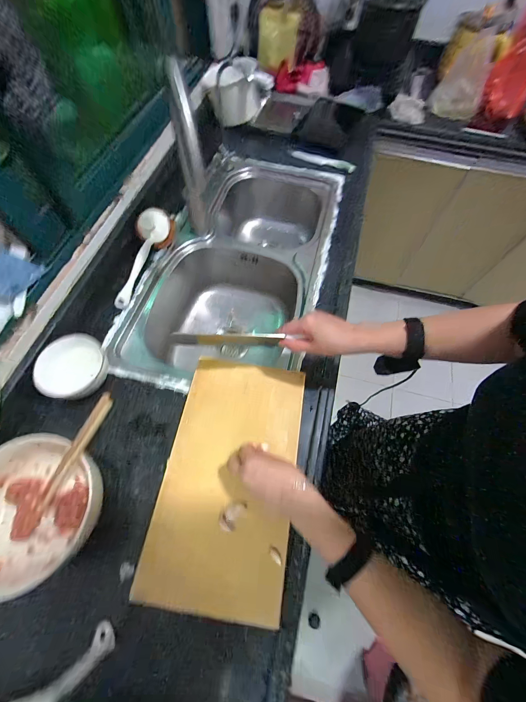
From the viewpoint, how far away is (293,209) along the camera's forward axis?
0.910 meters

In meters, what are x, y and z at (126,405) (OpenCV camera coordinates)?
(-0.248, 0.104, 0.501)

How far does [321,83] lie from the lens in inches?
37.91

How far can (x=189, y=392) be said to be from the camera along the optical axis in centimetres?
50.9

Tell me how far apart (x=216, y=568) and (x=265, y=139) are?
1.083 metres

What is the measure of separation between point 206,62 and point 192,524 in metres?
1.220

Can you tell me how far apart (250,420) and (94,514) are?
0.885 ft

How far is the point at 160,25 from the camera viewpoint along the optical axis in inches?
29.04

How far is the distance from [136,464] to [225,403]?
17.9 centimetres

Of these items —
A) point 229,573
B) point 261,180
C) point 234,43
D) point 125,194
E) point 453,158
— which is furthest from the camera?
point 234,43

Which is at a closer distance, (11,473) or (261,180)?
(11,473)

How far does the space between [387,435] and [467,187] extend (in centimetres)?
102.8

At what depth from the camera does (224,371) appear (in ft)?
1.718

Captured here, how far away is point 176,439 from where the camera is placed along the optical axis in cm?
46.5

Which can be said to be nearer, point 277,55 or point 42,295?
point 42,295

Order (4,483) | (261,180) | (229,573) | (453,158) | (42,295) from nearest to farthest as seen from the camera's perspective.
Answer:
1. (229,573)
2. (4,483)
3. (42,295)
4. (261,180)
5. (453,158)

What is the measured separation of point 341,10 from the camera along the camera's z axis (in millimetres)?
1103

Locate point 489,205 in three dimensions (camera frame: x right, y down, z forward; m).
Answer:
(0.890, -0.561, 1.089)

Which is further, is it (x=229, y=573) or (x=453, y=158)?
(x=453, y=158)

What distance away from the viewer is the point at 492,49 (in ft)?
2.805

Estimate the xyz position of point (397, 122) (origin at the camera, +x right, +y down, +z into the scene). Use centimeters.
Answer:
(44.1, -74.0, 92.6)

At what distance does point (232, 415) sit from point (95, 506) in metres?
0.243

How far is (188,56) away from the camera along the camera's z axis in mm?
847
